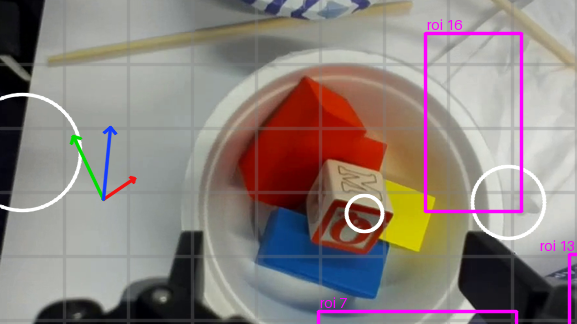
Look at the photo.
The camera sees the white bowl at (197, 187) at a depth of 214 mm.
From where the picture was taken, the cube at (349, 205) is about 214 mm away.
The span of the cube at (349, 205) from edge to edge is 44 mm.
